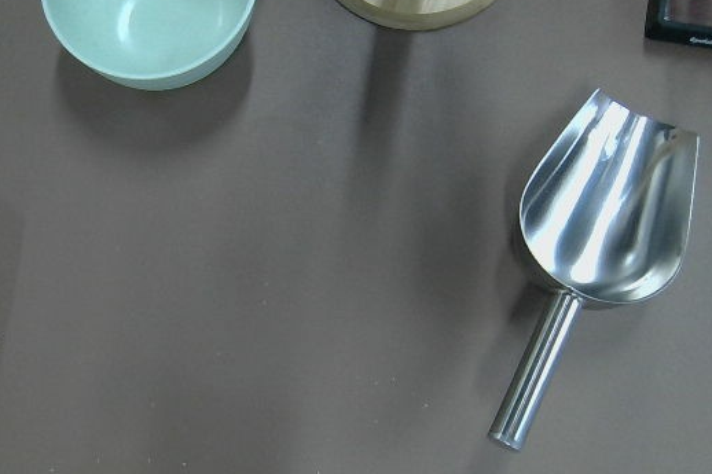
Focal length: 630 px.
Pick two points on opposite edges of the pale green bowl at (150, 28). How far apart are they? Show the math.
Physical size ≈ 11.4 cm
Edge pixels: (54, 35), (243, 35)
Apparent size = 243 - 54 = 189 px
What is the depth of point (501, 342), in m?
0.40
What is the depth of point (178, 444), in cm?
40.4
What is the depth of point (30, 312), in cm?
42.0
